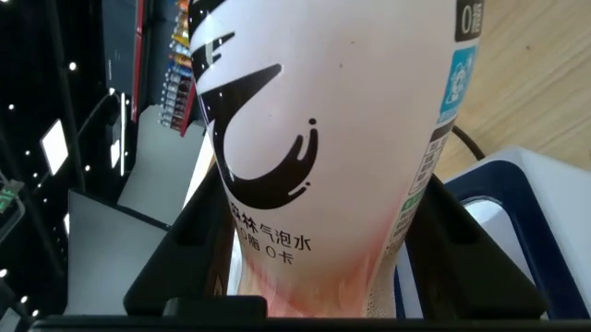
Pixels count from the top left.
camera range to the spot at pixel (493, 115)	210 millimeters.
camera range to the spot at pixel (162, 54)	2067 millimeters.
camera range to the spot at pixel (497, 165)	124 millimeters.
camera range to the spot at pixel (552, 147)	169 millimeters.
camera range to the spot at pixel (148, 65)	2125 millimeters.
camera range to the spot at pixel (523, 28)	210 millimeters.
